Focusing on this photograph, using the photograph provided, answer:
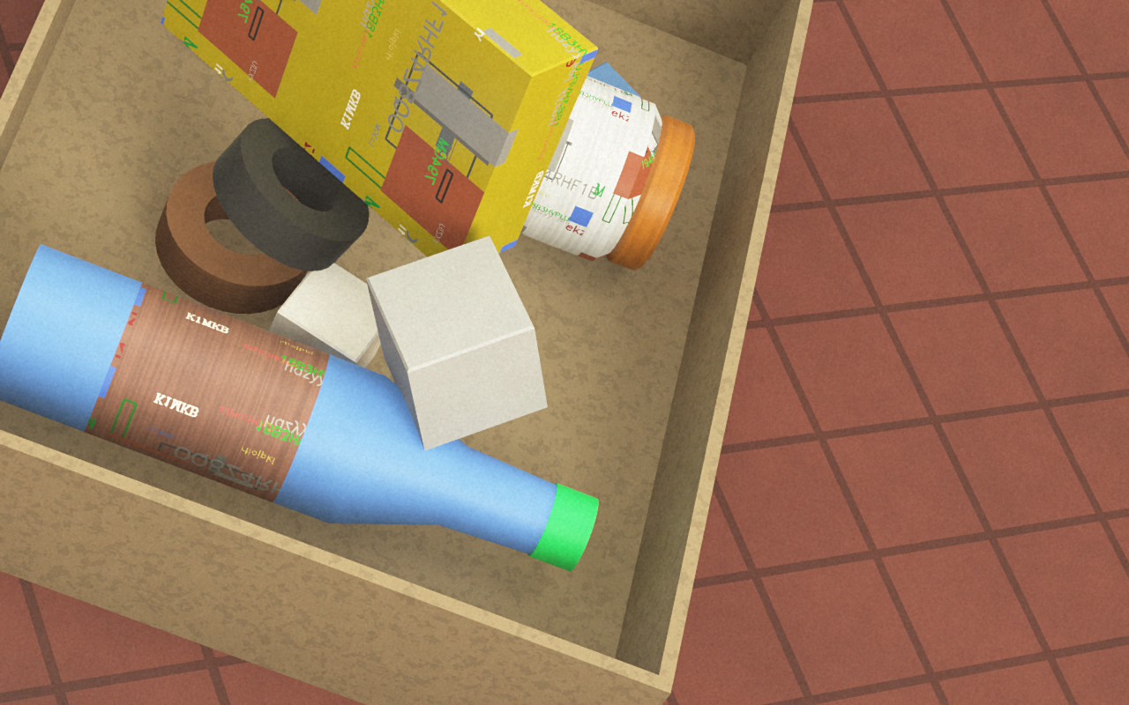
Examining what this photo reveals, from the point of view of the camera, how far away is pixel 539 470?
1209 millimetres

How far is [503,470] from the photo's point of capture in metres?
1.15

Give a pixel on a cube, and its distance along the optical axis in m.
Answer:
(458, 342), 1.098 m

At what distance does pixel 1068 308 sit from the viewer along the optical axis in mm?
1369

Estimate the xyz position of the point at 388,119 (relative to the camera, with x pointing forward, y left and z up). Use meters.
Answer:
(1.144, 0.067, 0.088)

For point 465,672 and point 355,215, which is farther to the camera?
point 355,215

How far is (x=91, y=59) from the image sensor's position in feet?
4.11

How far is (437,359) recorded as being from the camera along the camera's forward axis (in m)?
1.09

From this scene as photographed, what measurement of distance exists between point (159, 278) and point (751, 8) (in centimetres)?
31.8

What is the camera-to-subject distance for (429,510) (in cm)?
113.7

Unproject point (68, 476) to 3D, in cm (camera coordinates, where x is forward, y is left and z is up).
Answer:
(105.0, 17.2, -4.3)

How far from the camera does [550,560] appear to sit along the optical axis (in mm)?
1151

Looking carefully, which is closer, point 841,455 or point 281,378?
point 281,378

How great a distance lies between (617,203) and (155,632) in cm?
26.7

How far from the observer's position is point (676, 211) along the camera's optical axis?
1.32 m

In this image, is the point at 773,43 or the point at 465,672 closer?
the point at 465,672

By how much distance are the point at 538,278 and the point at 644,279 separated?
0.05 m

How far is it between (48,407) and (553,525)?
19.3 cm
